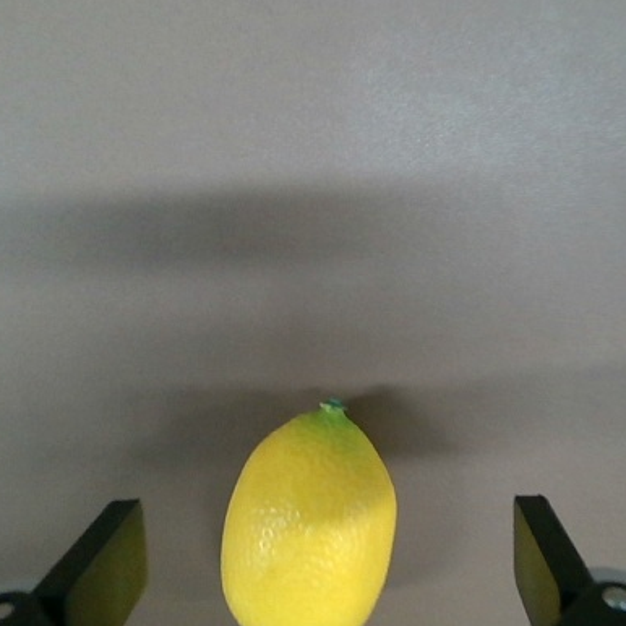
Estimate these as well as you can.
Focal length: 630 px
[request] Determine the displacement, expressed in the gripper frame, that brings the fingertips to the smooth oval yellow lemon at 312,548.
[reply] Should be 0.008m to the left, 0.029m down and 0.030m forward.
